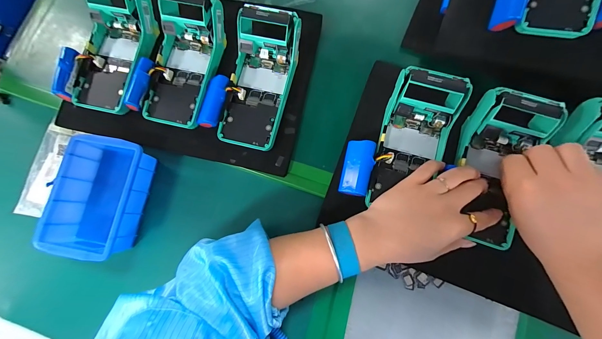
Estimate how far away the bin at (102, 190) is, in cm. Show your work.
Edge pixels: (112, 137), (77, 260)
Real size ≈ 16.8 cm
Size in pixels = √((112 - 77)² + (260 - 137)²) = 128 px
Focal length ≈ 260 px
Depth = focal length · real size / size in pixels = 260 · 16.8 / 128 = 34.1 cm
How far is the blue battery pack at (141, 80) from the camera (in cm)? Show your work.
Edge pixels: (147, 58), (131, 109)
Real size ≈ 7.2 cm
Size in pixels = √((147 - 131)² + (109 - 58)²) = 53 px
Depth = focal length · real size / size in pixels = 260 · 7.2 / 53 = 35.3 cm
